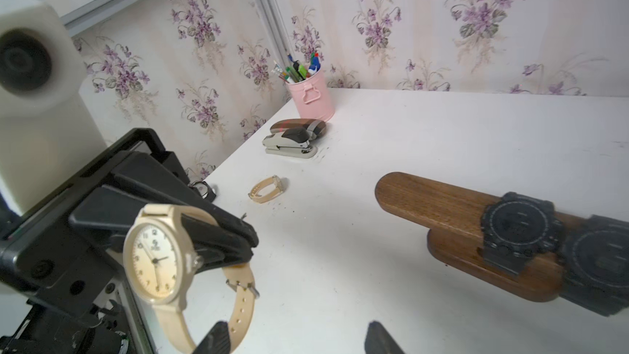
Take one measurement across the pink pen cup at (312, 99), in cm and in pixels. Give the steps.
Physical size ~ 8.5 cm
Endpoints: (296, 106), (329, 92)
Apparent size = sqrt((329 - 296)**2 + (106 - 92)**2) = 36 px
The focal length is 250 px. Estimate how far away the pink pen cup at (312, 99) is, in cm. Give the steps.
Distance = focal length * physical size / apparent size = 250 * 8.5 / 36 = 59.0 cm
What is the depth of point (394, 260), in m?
0.336
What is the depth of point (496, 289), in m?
0.270
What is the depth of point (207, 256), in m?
0.130
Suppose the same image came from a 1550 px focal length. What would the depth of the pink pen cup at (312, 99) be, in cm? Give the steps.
Distance = focal length * physical size / apparent size = 1550 * 8.5 / 36 = 366.0 cm
